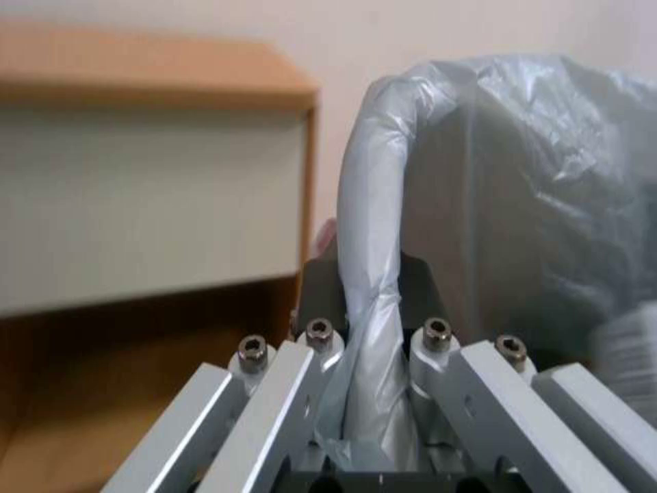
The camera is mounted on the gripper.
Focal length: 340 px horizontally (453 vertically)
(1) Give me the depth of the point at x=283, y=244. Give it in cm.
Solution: Roughly 36.9 centimeters
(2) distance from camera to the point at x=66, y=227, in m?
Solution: Roughly 0.289 meters
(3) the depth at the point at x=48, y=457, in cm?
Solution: Roughly 42.8 centimeters
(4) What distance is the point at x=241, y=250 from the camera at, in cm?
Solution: Roughly 35.6 centimeters
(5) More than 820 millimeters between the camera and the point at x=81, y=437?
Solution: No
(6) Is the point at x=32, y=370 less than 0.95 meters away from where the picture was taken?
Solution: Yes
